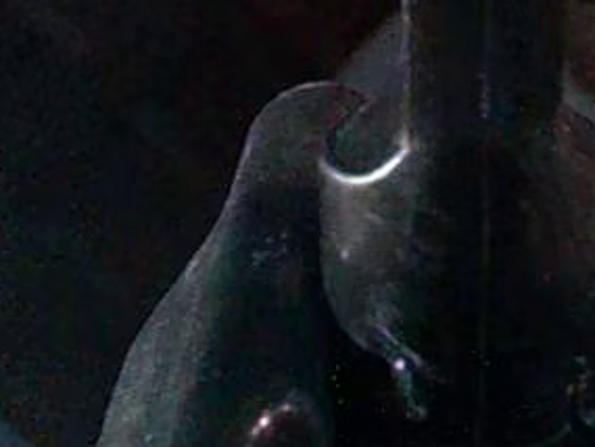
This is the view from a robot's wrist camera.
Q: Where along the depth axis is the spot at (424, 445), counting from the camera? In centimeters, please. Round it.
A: Approximately 7 cm.
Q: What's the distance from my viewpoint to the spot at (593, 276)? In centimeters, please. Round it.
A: Approximately 6 cm.
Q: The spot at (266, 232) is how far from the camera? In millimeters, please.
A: Approximately 68 mm.
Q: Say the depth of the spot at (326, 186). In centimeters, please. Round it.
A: Approximately 6 cm.
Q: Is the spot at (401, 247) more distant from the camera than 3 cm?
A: Yes.
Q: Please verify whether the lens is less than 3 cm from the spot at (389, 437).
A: No.
